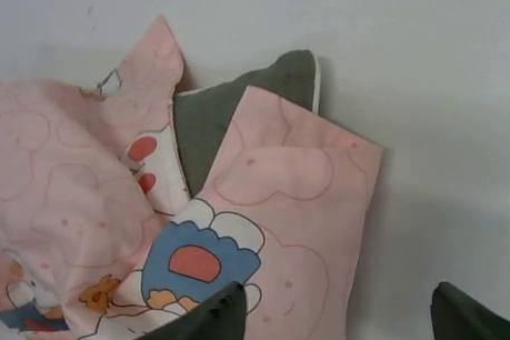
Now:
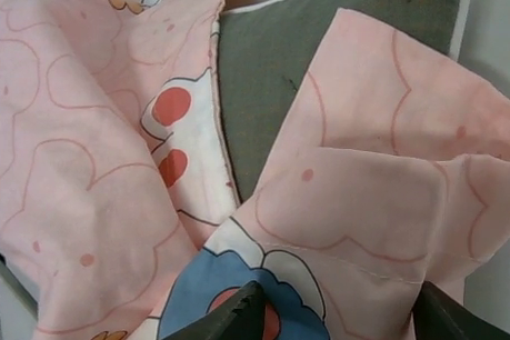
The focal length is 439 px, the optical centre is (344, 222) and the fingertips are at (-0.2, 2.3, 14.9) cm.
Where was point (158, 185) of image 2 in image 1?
[139, 190]
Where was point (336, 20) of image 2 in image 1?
[246, 92]
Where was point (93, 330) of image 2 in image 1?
[105, 270]
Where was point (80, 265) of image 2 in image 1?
[98, 227]
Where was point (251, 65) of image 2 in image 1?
[197, 120]
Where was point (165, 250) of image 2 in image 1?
[147, 225]
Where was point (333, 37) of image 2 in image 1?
[246, 100]
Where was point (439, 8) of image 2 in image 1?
[303, 87]
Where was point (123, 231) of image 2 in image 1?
[122, 211]
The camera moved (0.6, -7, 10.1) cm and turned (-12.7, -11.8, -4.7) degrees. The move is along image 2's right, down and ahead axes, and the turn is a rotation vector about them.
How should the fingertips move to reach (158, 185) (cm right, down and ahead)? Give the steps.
In image 1: (139, 190)
Lens distortion: small
With the camera's turn undone = (139, 190) rotated by (12.7, 11.8, 4.7) degrees = (242, 82)
Parallax in y = 82 − 185 = -103 px
Pixels from centre = 82 − 222 = -140 px
Depth = (focal length × move down − pixels from centre × move ahead) / parallax = (439 × (-7) − (-140) × 10.1) / (-103) = (-3073 − (-1414)) / (-103) = -1659 / (-103) = 16.1 cm
Right of the camera = (x − centre x) × depth / focal length = (158 − 344) × 16.1 / 439 = -6.8 cm
Down from the camera = (y − centre y) × depth / focal length = (185 − 222) × 16.1 / 439 = -1.4 cm
From the fingertips = (right, down, depth) − fingertips = (-6.8, -1.4, 16.1) − (-0.2, 2.3, 14.9) = (-6.6, -3.7, 1.2) cm
Between the fingers? no
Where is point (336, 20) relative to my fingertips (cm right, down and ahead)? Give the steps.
In image 1: (246, 92)
Lens distortion: small
With the camera's turn undone = (246, 92) rotated by (12.7, 11.8, 4.7) degrees = (349, -24)
Parallax in y = -24 − 20 = -44 px
Pixels from centre = -24 − 222 = -246 px
Depth = (focal length × move down − pixels from centre × move ahead) / parallax = (439 × (-7) − (-246) × 10.1) / (-44) = (-3073 − (-2484.6)) / (-44) = -588.4 / (-44) = 13.4 cm
Right of the camera = (x − centre x) × depth / focal length = (336 − 344) × 13.4 / 439 = -0.2 cm
Down from the camera = (y − centre y) × depth / focal length = (20 − 222) × 13.4 / 439 = -6.2 cm
From the fingertips = (right, down, depth) − fingertips = (-0.2, -6.2, 13.4) − (-0.2, 2.3, 14.9) = (0.0, -8.5, -1.5) cm
Between the fingers? no
